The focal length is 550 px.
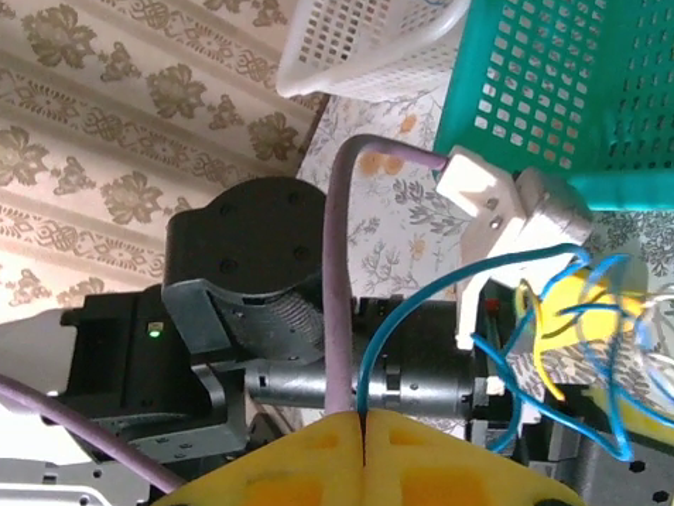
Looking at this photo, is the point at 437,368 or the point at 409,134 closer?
the point at 437,368

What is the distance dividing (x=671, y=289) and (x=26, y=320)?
329 mm

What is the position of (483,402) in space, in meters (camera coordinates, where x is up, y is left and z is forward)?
(-0.061, -0.060, 0.226)

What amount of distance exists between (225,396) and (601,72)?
30.8cm

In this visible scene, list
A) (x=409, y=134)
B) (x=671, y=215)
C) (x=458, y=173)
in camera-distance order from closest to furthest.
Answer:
1. (x=458, y=173)
2. (x=671, y=215)
3. (x=409, y=134)

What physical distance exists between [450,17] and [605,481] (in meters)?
0.279

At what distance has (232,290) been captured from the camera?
7.57 inches

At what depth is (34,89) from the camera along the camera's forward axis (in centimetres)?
59.8

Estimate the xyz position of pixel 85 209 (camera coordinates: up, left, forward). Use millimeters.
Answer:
(51, 297, 659)

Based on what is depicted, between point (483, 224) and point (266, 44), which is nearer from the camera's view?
point (483, 224)

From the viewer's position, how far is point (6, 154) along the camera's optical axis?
1.980 feet

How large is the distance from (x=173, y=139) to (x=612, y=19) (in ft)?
1.657

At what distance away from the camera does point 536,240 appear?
20.8cm

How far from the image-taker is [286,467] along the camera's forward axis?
7.3cm

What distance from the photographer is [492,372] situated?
224mm

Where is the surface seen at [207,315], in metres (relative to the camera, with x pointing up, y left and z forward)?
(-0.023, 0.049, 0.210)

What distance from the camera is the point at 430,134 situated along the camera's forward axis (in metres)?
0.497

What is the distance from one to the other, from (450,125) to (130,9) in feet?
1.536

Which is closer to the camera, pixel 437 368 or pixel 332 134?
pixel 437 368

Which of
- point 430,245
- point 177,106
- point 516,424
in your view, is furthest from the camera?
point 177,106

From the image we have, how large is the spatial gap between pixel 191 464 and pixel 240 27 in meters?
0.559

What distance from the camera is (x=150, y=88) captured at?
65.1cm

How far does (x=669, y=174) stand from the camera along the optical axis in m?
0.204
